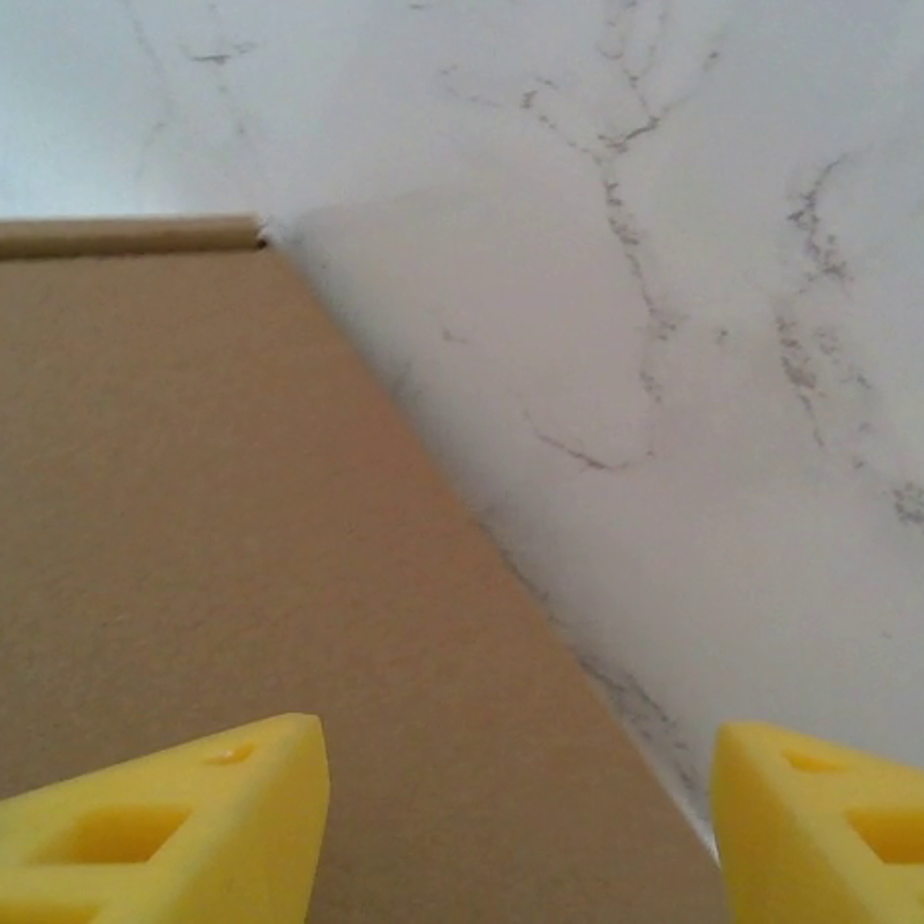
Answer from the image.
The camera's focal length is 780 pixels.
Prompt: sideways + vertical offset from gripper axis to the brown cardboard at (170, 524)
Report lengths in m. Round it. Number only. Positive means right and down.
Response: -0.06, -0.01

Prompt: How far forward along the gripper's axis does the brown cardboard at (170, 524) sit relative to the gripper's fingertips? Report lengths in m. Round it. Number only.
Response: 0.04

